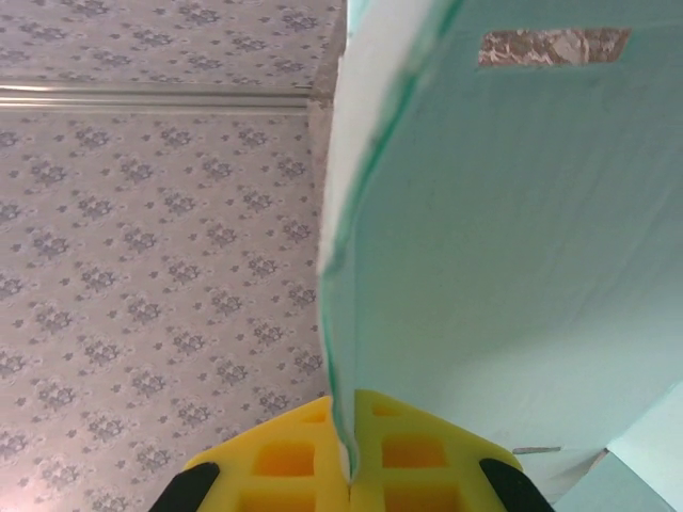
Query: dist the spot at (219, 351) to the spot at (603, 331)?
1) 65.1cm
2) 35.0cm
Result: 1
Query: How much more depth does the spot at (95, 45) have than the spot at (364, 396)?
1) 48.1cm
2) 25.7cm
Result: 1
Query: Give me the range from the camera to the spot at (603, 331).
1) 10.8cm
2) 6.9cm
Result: 1
